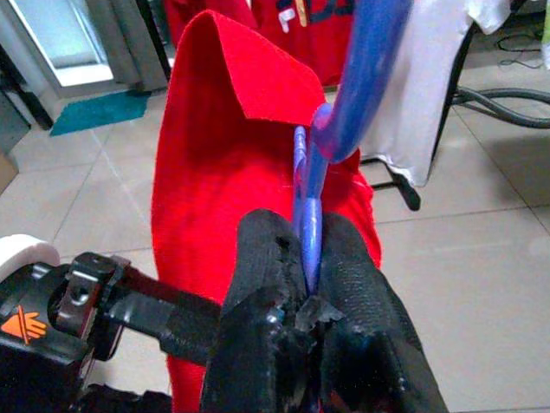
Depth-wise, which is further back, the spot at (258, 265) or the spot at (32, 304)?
The spot at (32, 304) is more distant.
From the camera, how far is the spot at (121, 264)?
Maybe 0.152 metres.
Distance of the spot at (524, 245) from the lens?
Estimated at 0.978 metres.
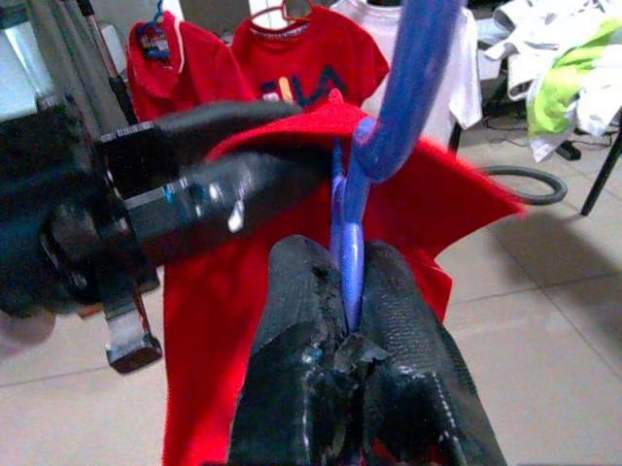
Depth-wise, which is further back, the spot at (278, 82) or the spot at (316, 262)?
The spot at (278, 82) is more distant.
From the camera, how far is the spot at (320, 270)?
Maybe 0.072 metres.
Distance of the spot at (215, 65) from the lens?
Estimated at 0.784 metres.
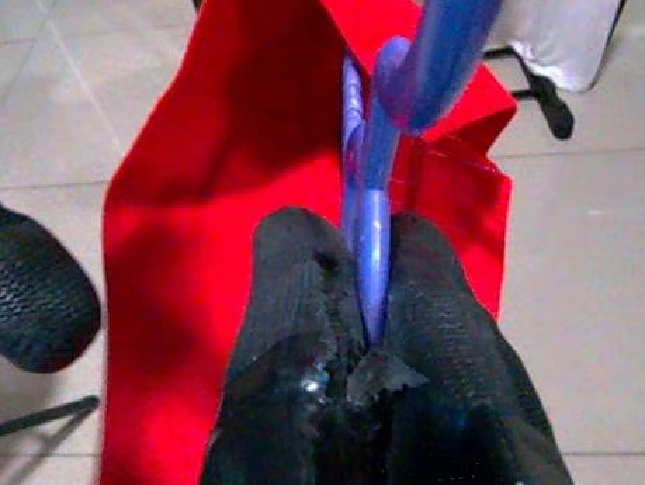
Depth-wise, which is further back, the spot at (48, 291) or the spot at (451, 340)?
The spot at (48, 291) is more distant.
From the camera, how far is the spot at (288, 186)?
Maybe 0.151 metres.
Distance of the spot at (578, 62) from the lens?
Estimated at 1.064 metres.
